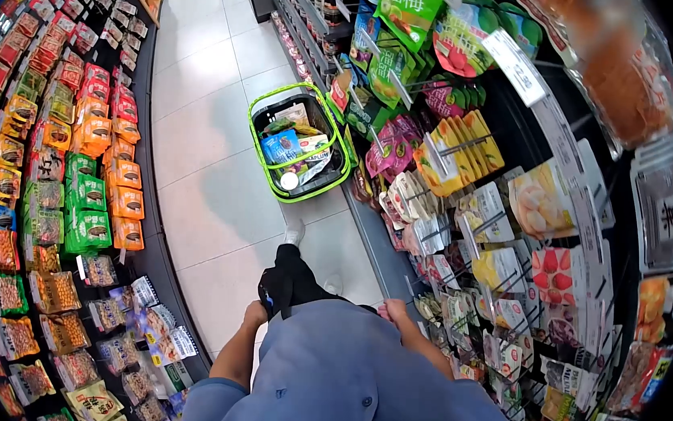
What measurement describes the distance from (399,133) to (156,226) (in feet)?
4.833

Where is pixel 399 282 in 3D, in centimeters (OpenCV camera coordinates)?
(35.0, 39.5, 129.8)

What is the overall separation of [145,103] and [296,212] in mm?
1488

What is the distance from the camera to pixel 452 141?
0.557m

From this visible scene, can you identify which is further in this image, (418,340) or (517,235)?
(517,235)

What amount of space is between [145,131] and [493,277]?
2.136 m

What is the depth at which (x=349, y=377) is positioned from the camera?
0.786ft

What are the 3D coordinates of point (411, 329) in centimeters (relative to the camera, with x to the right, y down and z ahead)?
(19.1, 30.0, 55.4)

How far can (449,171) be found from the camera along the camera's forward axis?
2.037ft

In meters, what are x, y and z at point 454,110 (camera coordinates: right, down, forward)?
(0.358, -0.295, 0.638)

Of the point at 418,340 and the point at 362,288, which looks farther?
the point at 362,288

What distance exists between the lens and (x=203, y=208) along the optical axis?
4.695ft

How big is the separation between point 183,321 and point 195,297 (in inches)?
7.18

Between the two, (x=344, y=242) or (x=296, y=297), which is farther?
(x=344, y=242)

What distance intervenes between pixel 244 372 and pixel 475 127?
2.599ft

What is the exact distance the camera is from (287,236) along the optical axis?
1349mm

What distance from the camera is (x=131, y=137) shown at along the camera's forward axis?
1193 millimetres

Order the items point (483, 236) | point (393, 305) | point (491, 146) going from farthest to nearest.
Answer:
point (393, 305)
point (483, 236)
point (491, 146)

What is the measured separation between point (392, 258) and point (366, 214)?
0.918 ft

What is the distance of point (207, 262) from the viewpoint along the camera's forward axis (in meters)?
1.359

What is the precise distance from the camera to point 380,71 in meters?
0.705

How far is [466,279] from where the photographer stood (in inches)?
38.58

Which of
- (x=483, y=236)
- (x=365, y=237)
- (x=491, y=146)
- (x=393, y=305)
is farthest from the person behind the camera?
(x=365, y=237)
